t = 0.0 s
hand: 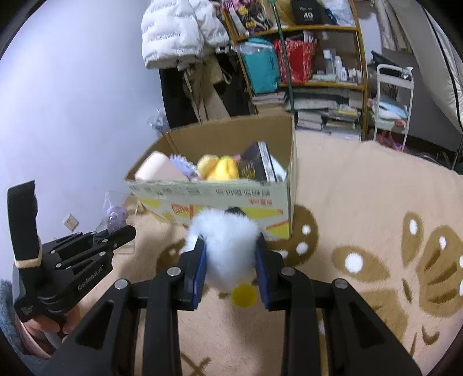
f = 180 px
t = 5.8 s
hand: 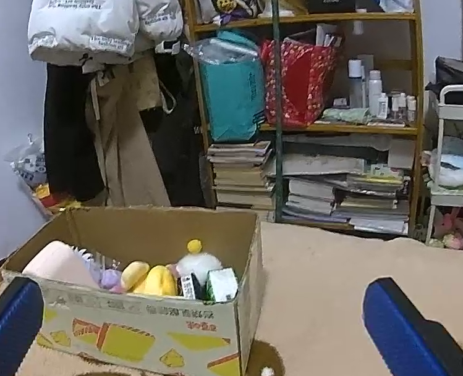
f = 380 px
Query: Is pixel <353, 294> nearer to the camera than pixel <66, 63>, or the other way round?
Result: pixel <353, 294>
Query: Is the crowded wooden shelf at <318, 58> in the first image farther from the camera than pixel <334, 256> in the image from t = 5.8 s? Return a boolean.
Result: true
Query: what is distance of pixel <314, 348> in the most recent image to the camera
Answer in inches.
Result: 14.4 inches
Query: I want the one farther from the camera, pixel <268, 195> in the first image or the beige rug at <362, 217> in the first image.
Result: the beige rug at <362, 217> in the first image
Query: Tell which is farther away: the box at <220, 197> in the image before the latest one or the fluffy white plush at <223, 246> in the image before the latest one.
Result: the box
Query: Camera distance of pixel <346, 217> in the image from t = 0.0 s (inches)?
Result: 8.7 inches
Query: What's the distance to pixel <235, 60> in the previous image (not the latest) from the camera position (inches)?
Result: 37.5 inches
